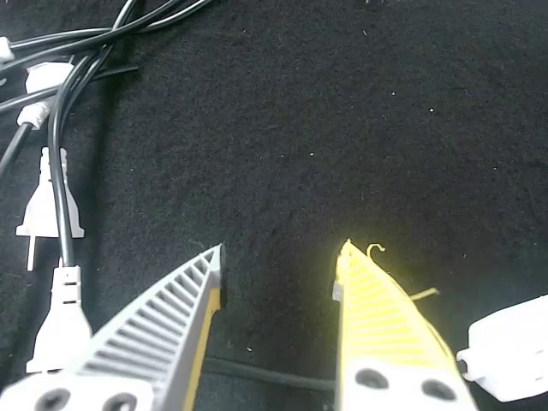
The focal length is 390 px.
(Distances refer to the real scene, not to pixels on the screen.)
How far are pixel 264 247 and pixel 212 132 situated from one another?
0.065 meters

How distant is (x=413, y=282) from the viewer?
17.7 cm

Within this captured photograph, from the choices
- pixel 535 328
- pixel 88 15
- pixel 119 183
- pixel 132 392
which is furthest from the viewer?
pixel 88 15

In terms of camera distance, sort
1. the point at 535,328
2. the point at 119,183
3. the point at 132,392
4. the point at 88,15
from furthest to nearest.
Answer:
the point at 88,15 > the point at 119,183 > the point at 535,328 > the point at 132,392

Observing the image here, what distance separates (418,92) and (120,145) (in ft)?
0.533

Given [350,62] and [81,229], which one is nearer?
[81,229]

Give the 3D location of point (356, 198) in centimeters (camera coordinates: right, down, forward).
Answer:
(4.5, -0.1, 19.1)

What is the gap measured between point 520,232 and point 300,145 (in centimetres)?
11.5

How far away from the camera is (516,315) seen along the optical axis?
0.156m

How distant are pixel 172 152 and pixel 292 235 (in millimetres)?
71

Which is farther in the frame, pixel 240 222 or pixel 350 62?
pixel 350 62

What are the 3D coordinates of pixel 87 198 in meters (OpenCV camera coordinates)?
(-0.081, -0.001, 0.179)

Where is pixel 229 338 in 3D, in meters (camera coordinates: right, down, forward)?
(-0.014, 0.058, 0.162)

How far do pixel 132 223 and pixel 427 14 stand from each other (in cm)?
21.6

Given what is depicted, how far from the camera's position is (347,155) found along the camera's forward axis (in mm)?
200

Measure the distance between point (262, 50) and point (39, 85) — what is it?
0.116 metres

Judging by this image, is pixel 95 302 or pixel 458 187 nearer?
pixel 95 302

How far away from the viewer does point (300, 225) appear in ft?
0.600

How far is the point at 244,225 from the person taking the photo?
181 mm

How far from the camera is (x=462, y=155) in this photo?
20.5 centimetres

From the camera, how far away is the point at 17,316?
0.158 m

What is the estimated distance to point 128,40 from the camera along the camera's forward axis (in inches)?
8.51

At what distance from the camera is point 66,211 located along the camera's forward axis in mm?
158
